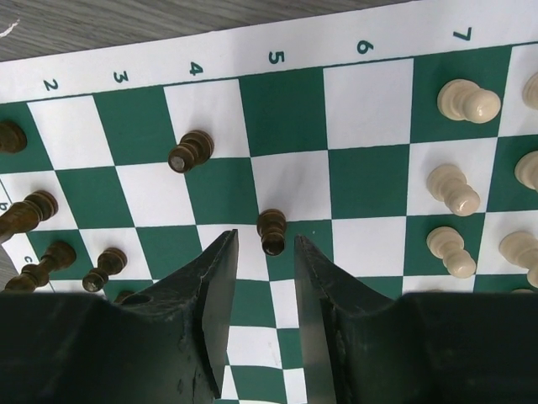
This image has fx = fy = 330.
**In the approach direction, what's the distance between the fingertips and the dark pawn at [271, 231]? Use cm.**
0.6

